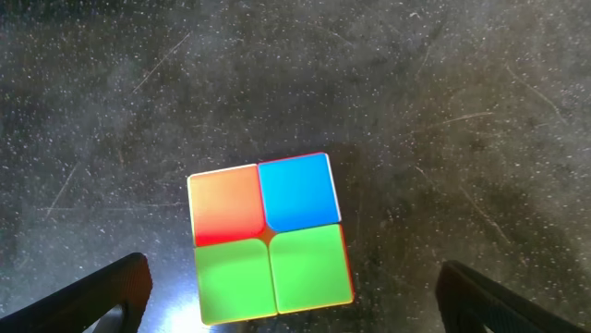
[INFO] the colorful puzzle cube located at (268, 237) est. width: 4.9 centimetres
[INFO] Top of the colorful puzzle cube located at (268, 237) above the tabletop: 4.9 centimetres
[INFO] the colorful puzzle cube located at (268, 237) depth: 10.0 centimetres
